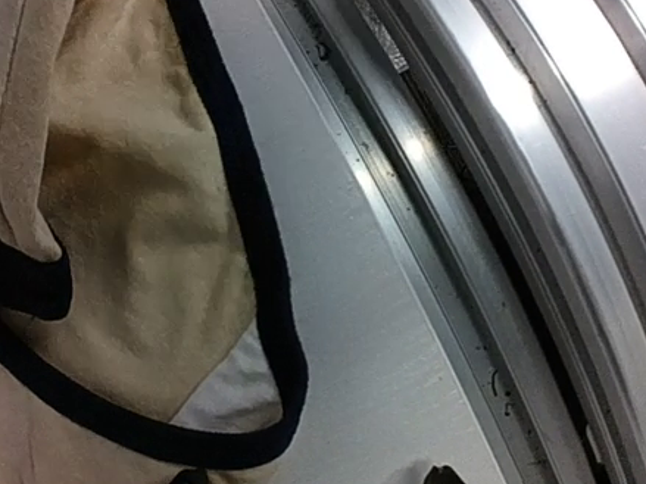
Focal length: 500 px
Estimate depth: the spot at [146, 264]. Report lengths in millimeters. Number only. 103
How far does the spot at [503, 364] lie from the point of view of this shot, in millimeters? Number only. 107
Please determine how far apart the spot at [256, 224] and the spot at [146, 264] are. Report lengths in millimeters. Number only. 25
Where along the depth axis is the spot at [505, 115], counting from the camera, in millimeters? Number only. 99
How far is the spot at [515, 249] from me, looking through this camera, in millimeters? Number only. 105
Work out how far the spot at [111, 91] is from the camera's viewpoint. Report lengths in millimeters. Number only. 102
